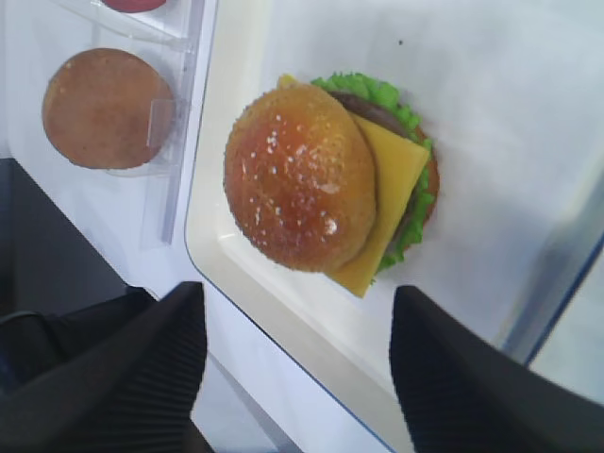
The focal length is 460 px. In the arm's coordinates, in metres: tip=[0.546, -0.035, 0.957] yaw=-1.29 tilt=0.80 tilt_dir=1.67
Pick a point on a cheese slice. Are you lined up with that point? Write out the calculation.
Cheese slice: at (401, 159)
Spot straight below the gripper: (511, 217)
Error right in the picture ≈ -0.031 m
Error up in the picture ≈ 0.028 m
Picture right, in the arm's axes = (cos(yaw), sin(yaw)) = (cos(-1.29), sin(-1.29)) = (0.277, -0.961)
Picture up, in the arm's axes = (-sin(yaw), cos(yaw)) = (0.961, 0.277)
Move = error right * picture right + error up * picture up = -0.031 * (0.277, -0.961) + 0.028 * (0.961, 0.277) = (0.018, 0.038) m
Goal = tip + move = (0.546, -0.035) + (0.018, 0.038) = (0.564, 0.003) m
Distance to move = sqrt(0.018^2 + 0.038^2) = 0.042 m
Lined up (within 0.02 m)? 0.042 >= 0.02, so no
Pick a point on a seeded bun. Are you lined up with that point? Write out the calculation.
Seeded bun: at (300, 167)
Spot straight below the gripper: (511, 217)
Error right in the picture ≈ -0.062 m
Error up in the picture ≈ 0.024 m
Picture right, in the arm's axes = (cos(yaw), sin(yaw)) = (cos(-1.29), sin(-1.29)) = (0.277, -0.961)
Picture up, in the arm's axes = (-sin(yaw), cos(yaw)) = (0.961, 0.277)
Move = error right * picture right + error up * picture up = -0.062 * (0.277, -0.961) + 0.024 * (0.961, 0.277) = (0.006, 0.066) m
Goal = tip + move = (0.546, -0.035) + (0.006, 0.066) = (0.552, 0.031) m
Distance to move = sqrt(0.006^2 + 0.066^2) = 0.066 m
Lined up (within 0.02 m)? 0.066 >= 0.02, so no
